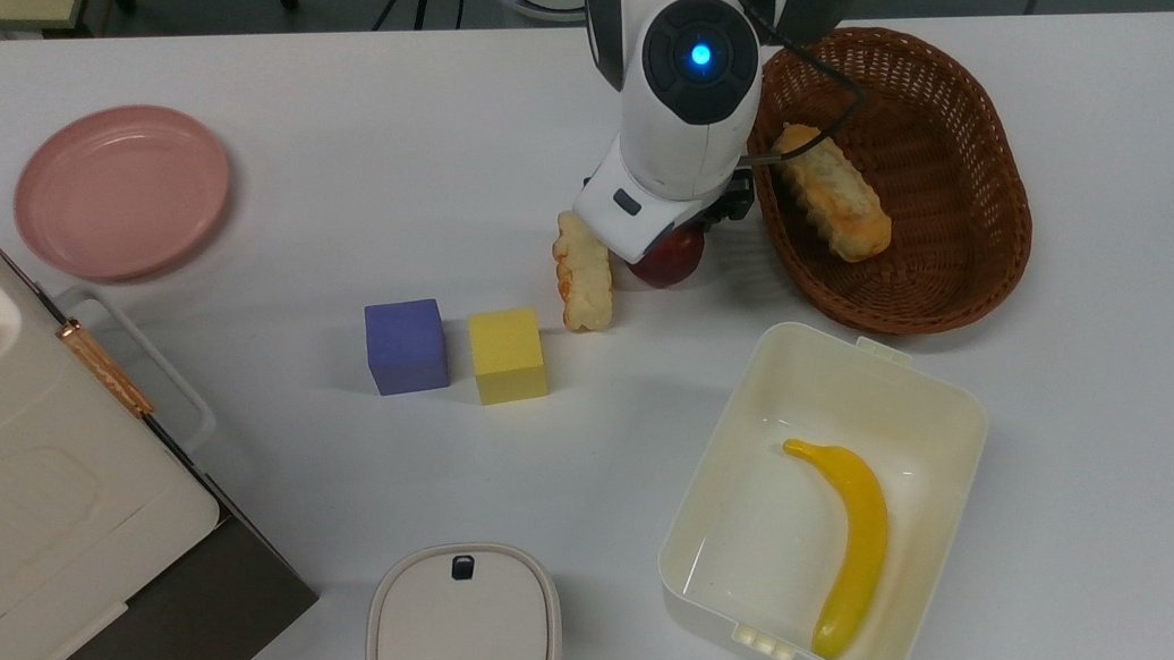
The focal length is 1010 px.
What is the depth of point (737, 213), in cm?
87.8
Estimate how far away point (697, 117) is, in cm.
59.7
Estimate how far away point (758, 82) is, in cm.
60.1
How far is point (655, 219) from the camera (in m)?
0.726
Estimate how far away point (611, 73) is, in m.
0.666
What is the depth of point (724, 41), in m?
0.588
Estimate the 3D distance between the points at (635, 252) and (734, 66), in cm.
17.8
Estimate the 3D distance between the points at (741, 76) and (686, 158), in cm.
6.6
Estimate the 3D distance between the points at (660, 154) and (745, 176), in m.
0.212
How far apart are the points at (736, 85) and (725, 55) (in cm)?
1.8
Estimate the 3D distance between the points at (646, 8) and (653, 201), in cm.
15.0
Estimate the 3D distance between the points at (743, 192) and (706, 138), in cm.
23.2
